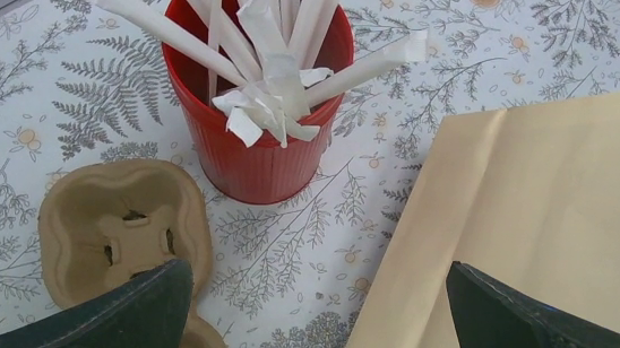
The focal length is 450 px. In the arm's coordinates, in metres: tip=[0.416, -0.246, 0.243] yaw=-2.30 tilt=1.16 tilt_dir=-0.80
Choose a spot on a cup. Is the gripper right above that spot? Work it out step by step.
Cup: pixel (263, 174)
Going straight down, the gripper lands at: (280, 314)
Gap right in the image ≈ -0.019 m
Gap up in the image ≈ 0.087 m
Image right, in the arm's axes = (cos(yaw), sin(yaw)) = (cos(-2.30), sin(-2.30)) = (-0.666, -0.746)
Image up, in the arm's axes = (-sin(yaw), cos(yaw)) = (0.746, -0.666)
Move = gap right * image right + gap up * image up = -0.019 * (-0.666, -0.746) + 0.087 * (0.746, -0.666) = (0.078, -0.044) m
New position = tip + move = (0.416, -0.246) + (0.078, -0.044) = (0.494, -0.290) m
Distance to move = sqrt(0.078^2 + (-0.044)^2) = 0.090 m
Lined up (within 0.02 m)? 0.090 >= 0.02, so no
